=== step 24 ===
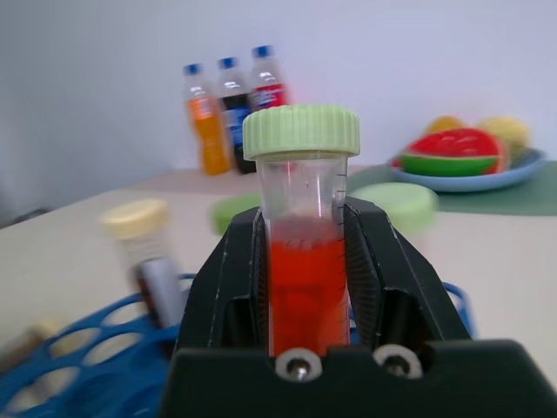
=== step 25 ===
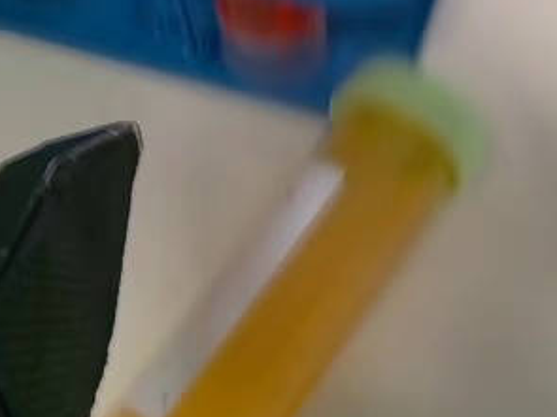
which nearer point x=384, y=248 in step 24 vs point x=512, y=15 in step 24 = point x=384, y=248 in step 24
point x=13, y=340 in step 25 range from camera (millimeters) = 69
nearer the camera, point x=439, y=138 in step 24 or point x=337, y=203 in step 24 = point x=337, y=203 in step 24
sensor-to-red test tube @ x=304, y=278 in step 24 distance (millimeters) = 92
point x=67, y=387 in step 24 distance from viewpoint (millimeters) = 167
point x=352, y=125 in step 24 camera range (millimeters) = 84
